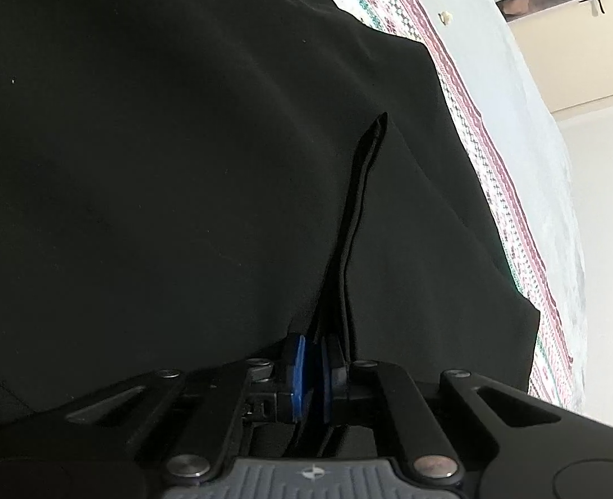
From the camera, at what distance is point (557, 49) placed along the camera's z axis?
1.832 metres

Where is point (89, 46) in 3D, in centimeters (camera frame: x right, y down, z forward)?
(-6.7, -6.2, 10.3)

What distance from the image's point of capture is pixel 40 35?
3.59 inches

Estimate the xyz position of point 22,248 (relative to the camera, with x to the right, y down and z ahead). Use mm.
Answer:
(-71, 0, 86)

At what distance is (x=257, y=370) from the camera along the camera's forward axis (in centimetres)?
10.6

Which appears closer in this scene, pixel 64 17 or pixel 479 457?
pixel 479 457

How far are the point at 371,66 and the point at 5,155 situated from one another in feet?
0.622

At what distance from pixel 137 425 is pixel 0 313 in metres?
0.046

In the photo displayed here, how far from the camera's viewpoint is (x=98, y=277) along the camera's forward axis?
0.333ft

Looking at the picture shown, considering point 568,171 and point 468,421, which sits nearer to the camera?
point 468,421

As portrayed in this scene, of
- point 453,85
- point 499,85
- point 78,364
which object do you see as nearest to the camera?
point 78,364

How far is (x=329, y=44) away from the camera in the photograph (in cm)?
18.7

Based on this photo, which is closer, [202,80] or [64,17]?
[64,17]

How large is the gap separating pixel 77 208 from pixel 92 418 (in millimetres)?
55

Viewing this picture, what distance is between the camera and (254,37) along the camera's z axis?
0.153 m

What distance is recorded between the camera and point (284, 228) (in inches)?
5.92

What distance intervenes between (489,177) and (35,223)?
0.376 metres

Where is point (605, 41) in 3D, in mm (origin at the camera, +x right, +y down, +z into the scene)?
(1686, -1166, 1667)

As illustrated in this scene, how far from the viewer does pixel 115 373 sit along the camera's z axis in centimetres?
9.9

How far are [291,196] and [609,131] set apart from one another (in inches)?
101.90

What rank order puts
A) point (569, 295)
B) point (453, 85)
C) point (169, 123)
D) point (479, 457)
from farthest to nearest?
point (569, 295), point (453, 85), point (169, 123), point (479, 457)

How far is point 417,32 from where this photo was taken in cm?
30.9
